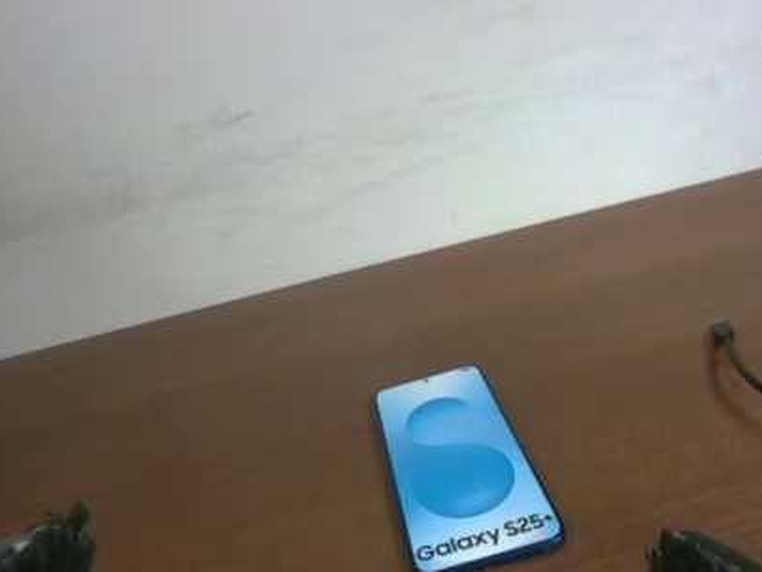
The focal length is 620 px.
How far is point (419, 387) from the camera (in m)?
0.420
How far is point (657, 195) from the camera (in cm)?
62.9
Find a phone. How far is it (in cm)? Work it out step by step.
Pixel: (478, 508)
Opposite edges: (397, 489), (523, 454)
Apparent size = √((523 - 397)² + (489 - 454)²) = 131 px
Actual size ≈ 7.3 cm
Distance = focal length × actual size / apparent size = 620 × 7.3 / 131 = 34.5 cm
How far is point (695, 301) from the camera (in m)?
0.450
